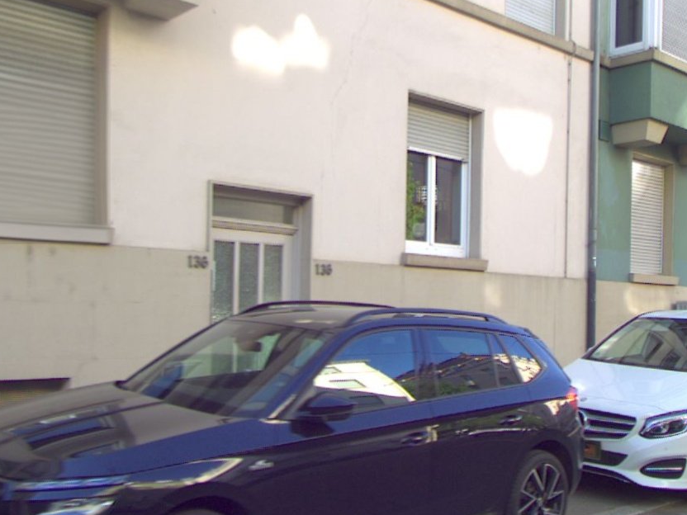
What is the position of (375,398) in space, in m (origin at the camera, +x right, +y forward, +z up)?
(0.20, 5.06, -0.84)

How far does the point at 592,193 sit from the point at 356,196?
499cm

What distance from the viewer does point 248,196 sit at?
28.7 feet

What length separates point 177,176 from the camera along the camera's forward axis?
8026 mm

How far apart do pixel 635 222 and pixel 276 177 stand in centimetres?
779

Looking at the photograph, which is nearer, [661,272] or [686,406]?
[686,406]

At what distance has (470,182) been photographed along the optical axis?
1126 cm

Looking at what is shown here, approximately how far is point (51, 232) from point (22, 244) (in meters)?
0.26

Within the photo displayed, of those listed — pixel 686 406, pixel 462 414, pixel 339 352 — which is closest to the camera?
pixel 339 352

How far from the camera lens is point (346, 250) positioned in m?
9.51

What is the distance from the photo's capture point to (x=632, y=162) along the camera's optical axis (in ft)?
45.0

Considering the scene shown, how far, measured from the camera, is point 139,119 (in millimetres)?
7806

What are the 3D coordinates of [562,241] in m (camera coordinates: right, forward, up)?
(3.28, 12.36, 0.22)

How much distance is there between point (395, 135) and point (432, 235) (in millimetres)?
2169

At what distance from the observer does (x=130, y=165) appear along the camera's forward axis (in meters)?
7.72

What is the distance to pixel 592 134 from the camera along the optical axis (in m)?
12.9

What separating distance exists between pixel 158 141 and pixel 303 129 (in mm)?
1823

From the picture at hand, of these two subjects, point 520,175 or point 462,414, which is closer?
point 462,414

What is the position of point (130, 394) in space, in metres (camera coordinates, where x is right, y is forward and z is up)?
(-1.14, 4.34, -0.71)

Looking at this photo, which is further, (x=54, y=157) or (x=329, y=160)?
(x=329, y=160)

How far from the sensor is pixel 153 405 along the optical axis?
4008mm

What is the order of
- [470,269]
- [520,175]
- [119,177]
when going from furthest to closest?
[520,175]
[470,269]
[119,177]

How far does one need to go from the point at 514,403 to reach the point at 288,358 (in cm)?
154
